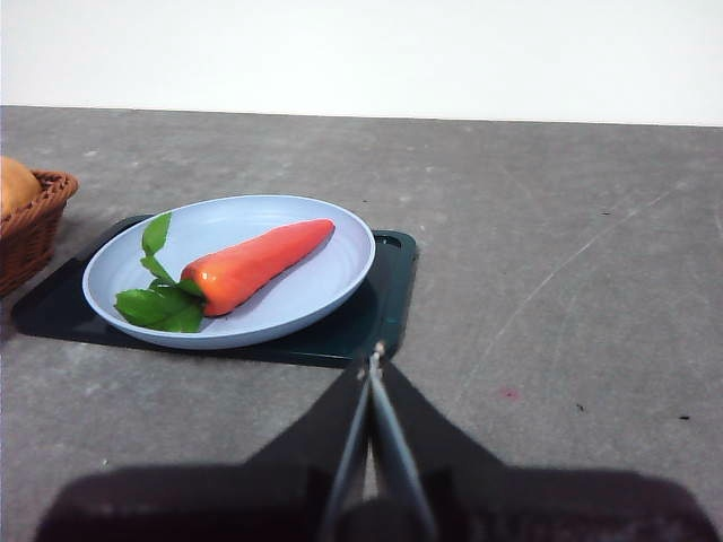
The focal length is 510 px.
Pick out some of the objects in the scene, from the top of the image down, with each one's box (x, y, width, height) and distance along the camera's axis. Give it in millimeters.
1. bread roll: [0, 156, 42, 61], 379 mm
2. brown wicker basket: [0, 171, 78, 125], 376 mm
3. light blue plate: [82, 195, 293, 154], 361 mm
4. black tray: [11, 216, 406, 151], 356 mm
5. orange toy carrot: [181, 219, 153, 97], 321 mm

